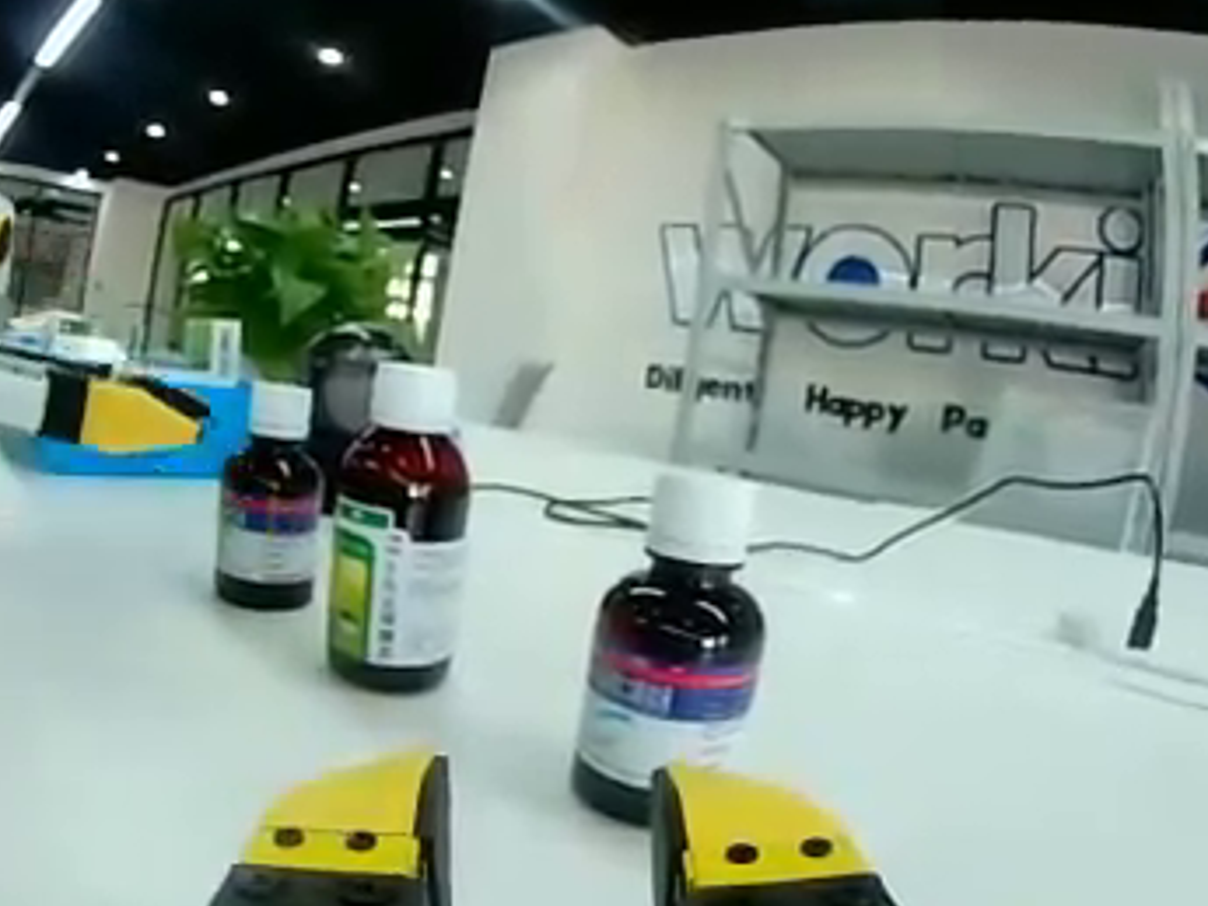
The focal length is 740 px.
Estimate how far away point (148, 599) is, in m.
0.289
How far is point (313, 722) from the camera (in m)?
0.220
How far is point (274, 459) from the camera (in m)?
0.311
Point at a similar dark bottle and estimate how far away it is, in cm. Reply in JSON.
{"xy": [271, 484], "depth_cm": 30.6}
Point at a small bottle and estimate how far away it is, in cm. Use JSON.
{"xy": [681, 631], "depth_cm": 18.6}
